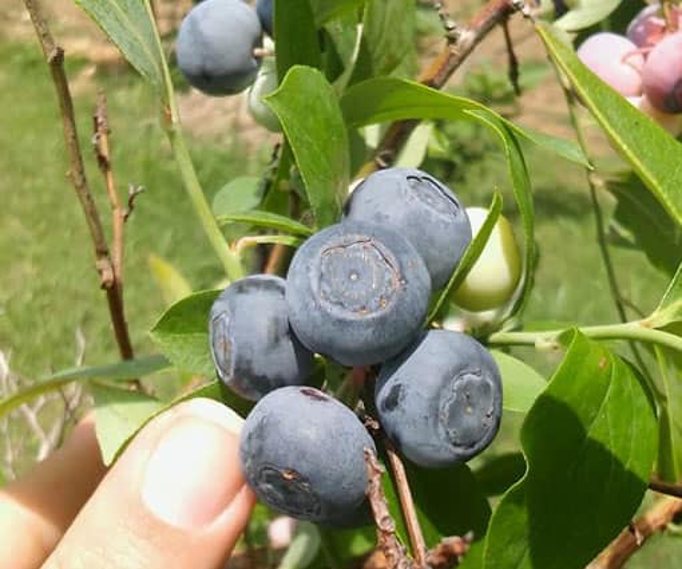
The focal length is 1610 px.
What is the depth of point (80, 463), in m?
0.278
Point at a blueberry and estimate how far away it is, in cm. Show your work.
Location: (357, 292)
Opposite edges: (289, 313), (427, 272)
Size in the image = sqrt((427 - 289)**2 + (313 - 272)**2) = 144 px
Physical size ~ 1.7 cm
Distance from the camera = focal length * physical size / size in the image = 1610 * 1.7 / 144 = 19.0 cm
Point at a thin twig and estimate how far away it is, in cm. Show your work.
Location: (110, 185)
Opposite edges: (99, 93), (121, 285)
Size in the image = sqrt((121 - 99)**2 + (285 - 93)**2) = 193 px
Physical size ~ 3.1 cm
Distance from the camera = focal length * physical size / size in the image = 1610 * 3.1 / 193 = 25.9 cm
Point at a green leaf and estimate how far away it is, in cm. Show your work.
Location: (432, 107)
Opposite edges: (347, 91), (585, 155)
Size in the image = sqrt((585 - 347)**2 + (155 - 91)**2) = 246 px
Physical size ~ 3.2 cm
Distance from the camera = focal length * physical size / size in the image = 1610 * 3.2 / 246 = 20.9 cm
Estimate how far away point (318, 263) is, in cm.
18.8
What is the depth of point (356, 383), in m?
0.198
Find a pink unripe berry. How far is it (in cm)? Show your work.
Location: (614, 62)
Opposite edges: (589, 38), (641, 87)
Size in the image = sqrt((641 - 589)**2 + (87 - 38)**2) = 71 px
Physical size ~ 1.2 cm
Distance from the camera = focal length * physical size / size in the image = 1610 * 1.2 / 71 = 27.2 cm
